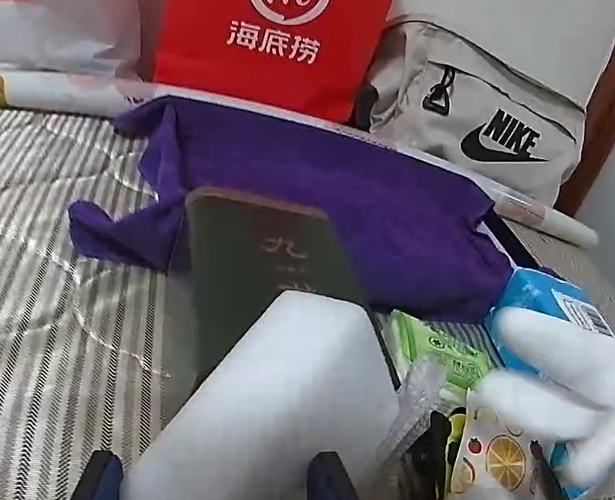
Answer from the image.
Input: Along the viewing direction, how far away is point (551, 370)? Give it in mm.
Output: 158mm from the camera.
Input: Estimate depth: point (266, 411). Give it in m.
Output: Roughly 0.108m from the viewpoint.
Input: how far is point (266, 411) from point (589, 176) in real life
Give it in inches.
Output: That's roughly 35.2in.
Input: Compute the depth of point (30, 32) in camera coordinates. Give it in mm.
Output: I'd say 356mm.
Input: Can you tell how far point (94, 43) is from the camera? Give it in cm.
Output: Somewhere near 40.2cm.
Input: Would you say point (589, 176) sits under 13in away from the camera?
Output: No
